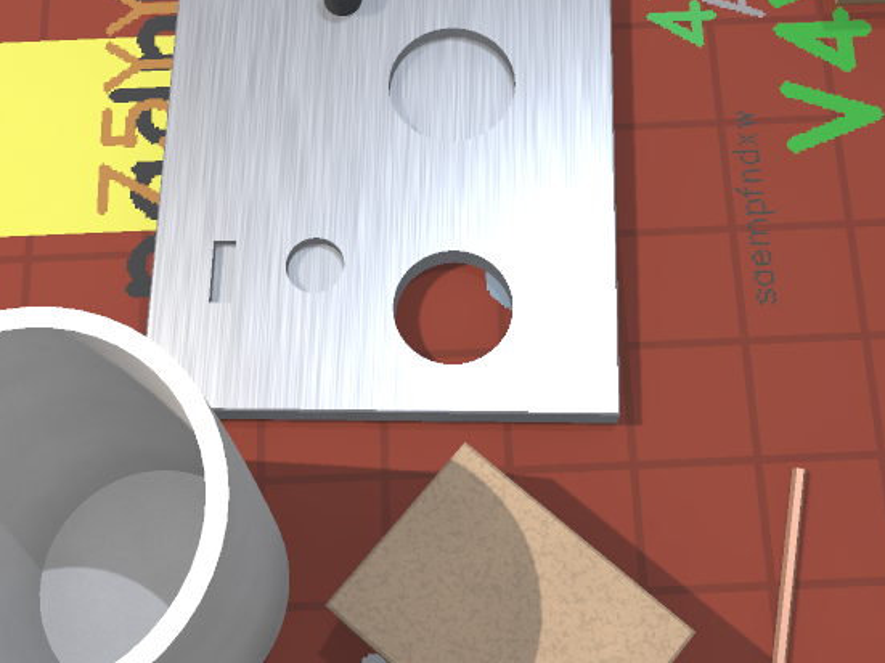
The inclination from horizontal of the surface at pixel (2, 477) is 87°.
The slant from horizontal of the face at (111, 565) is 0°.
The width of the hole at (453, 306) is 3.1 cm.
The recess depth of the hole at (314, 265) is 0.4 cm.
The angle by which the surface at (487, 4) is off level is 0°.
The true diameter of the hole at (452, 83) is 3.4 cm.
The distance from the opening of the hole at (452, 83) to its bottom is 0.5 cm.
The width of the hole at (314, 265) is 1.5 cm.
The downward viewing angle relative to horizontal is 72°.
